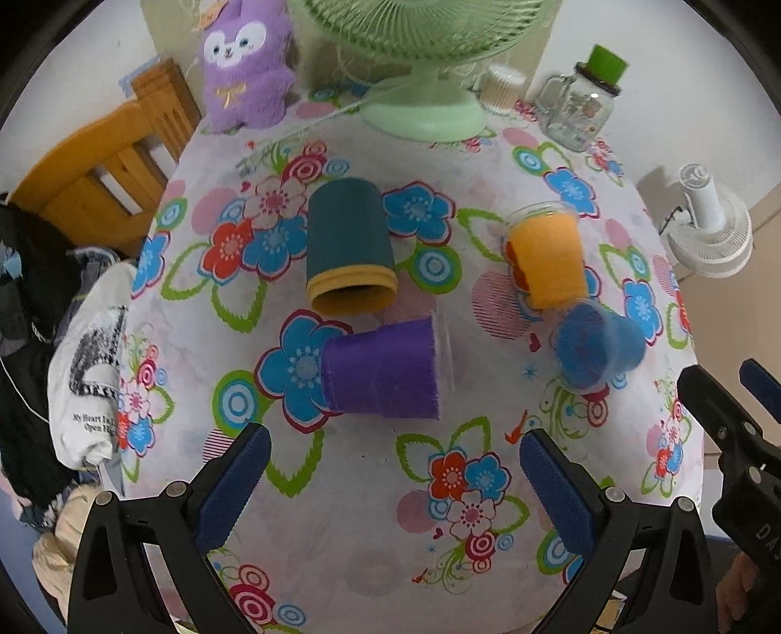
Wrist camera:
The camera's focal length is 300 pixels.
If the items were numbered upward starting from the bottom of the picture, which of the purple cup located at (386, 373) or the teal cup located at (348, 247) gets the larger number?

the teal cup

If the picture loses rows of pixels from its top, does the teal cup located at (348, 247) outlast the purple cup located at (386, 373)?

no

